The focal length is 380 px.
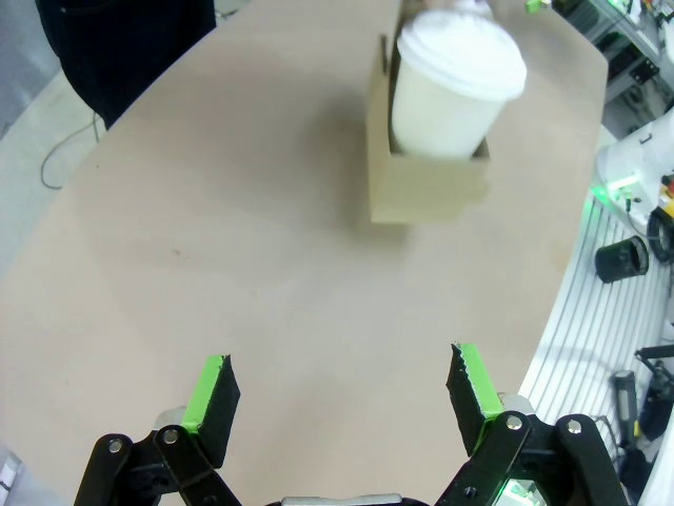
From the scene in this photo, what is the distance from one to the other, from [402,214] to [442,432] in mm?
252

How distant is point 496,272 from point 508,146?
0.198 meters

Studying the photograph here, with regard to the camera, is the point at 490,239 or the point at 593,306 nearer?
the point at 490,239

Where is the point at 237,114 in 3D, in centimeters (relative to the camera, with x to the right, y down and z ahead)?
(-12.1, -17.5, 43.2)

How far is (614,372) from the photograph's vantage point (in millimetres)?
633

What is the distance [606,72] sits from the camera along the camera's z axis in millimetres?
654

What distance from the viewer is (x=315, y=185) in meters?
0.432

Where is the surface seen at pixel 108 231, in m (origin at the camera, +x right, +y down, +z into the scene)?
(-0.252, -0.030, 0.371)

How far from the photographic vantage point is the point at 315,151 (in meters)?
0.441

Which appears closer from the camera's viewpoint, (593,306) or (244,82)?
(244,82)

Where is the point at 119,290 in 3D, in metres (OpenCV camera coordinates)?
(-0.231, 0.034, 0.361)

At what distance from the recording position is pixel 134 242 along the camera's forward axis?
0.375 metres

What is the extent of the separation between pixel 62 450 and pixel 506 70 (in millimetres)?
546

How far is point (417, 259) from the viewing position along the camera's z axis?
43.7cm

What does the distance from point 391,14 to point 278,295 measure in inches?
18.74

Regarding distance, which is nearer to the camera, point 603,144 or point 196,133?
point 196,133

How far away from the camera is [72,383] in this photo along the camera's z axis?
1.072 ft

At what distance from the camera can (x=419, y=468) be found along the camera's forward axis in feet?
1.256

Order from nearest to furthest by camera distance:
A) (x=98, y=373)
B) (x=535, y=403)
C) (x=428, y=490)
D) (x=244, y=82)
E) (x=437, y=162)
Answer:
(x=437, y=162) < (x=98, y=373) < (x=428, y=490) < (x=244, y=82) < (x=535, y=403)

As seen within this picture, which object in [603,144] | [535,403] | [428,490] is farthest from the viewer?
[603,144]

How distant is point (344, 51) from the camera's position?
487 mm

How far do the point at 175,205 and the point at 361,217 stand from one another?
211mm

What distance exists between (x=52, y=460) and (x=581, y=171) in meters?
0.857
